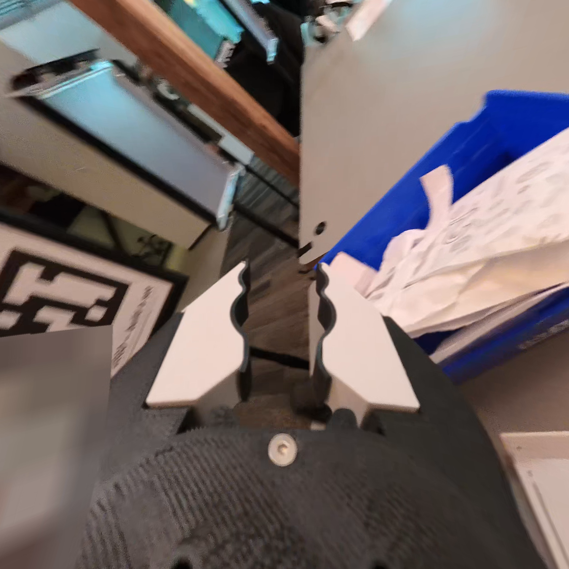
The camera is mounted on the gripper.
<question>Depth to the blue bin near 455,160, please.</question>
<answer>about 0.292 metres</answer>
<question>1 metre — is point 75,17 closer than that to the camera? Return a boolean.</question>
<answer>false</answer>
